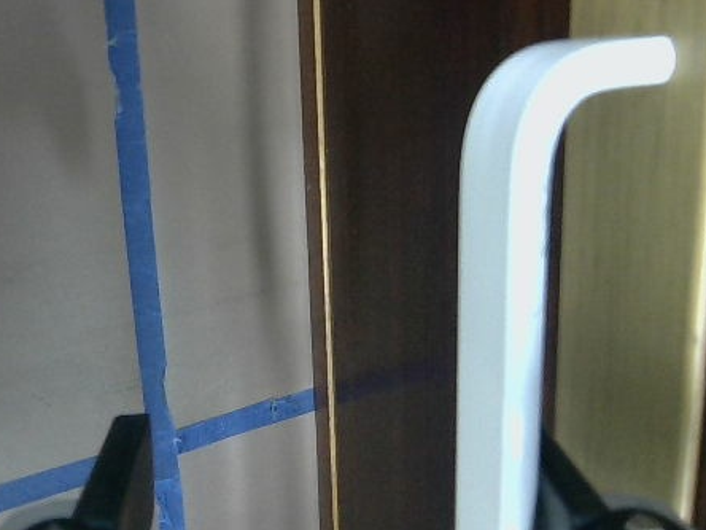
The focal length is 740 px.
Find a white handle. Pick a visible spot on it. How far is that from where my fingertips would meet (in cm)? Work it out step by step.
Where the fingertips would meet: at (319, 442), depth ≈ 16.0 cm
White handle: at (523, 104), depth ≈ 12.1 cm
Forward = object depth − fingertip depth = 12.1 − 16.0 = -3.9 cm
Right of the fingertips ≈ 3.1 cm
Down from the fingertips ≈ -7.0 cm
Distance = √(forward² + right² + down²) = √((-3.9)² + 3.1² + (-7.0)²) = 8.6 cm
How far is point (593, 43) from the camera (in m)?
0.124
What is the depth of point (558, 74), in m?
0.122
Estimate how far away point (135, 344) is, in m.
0.260
